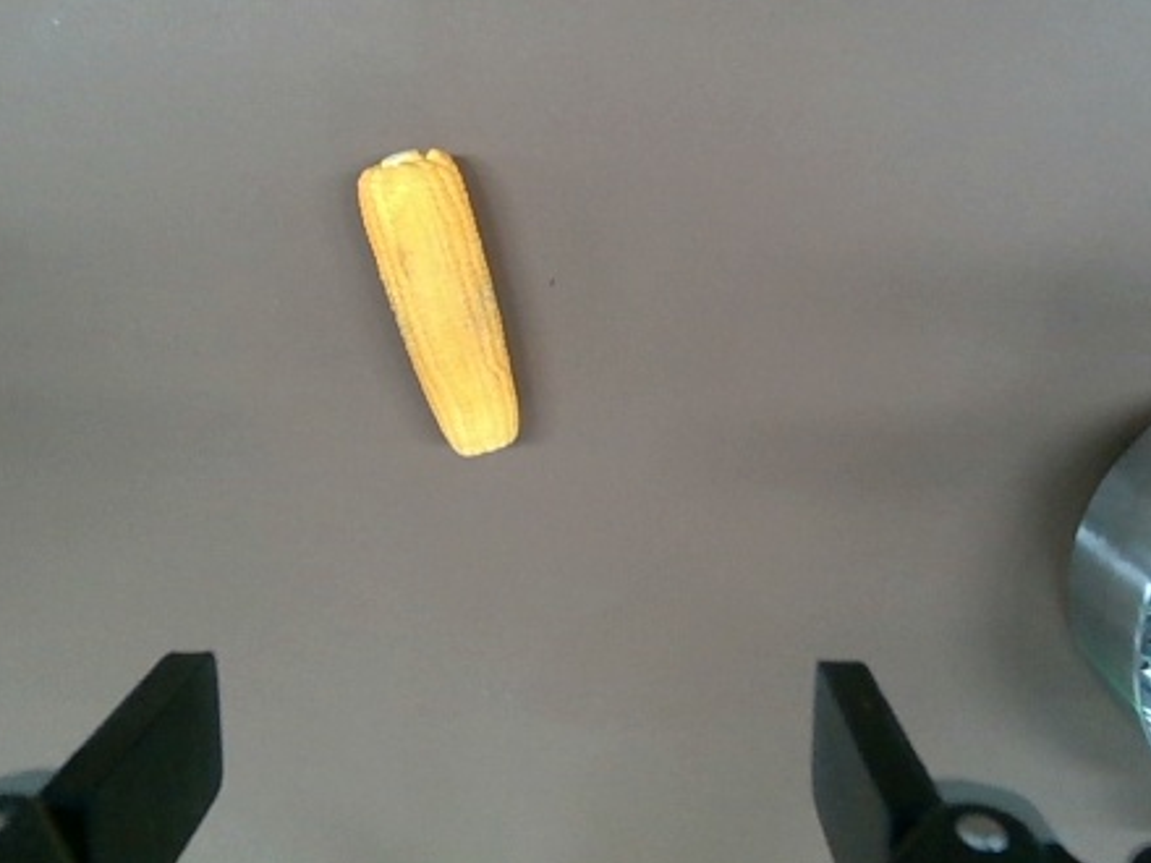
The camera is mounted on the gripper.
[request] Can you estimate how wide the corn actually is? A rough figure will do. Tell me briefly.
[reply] I'd put it at 48mm.
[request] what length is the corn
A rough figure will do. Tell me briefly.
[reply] I'd say 155mm.
